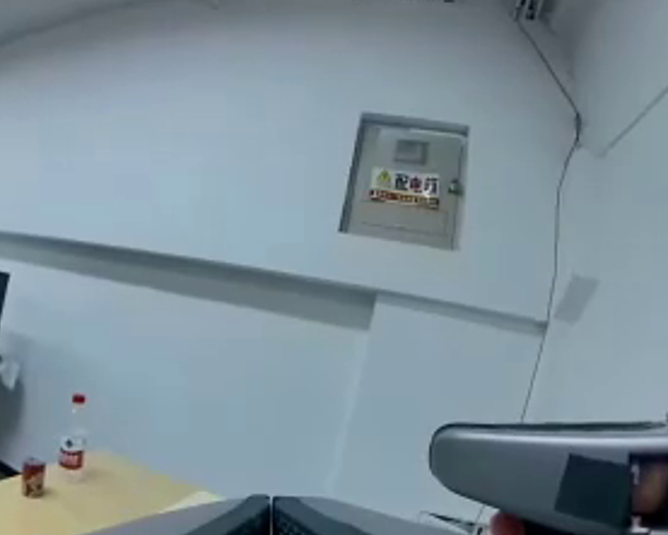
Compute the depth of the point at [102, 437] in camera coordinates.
1.40 m
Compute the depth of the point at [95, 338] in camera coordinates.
1.53 m
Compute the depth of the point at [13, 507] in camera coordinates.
0.46 m
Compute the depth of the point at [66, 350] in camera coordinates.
1.52 m
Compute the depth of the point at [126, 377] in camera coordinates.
1.48 m
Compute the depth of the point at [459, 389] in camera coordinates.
1.32 m
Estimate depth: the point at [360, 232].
1.47 m
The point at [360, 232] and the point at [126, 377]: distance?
1.25 m
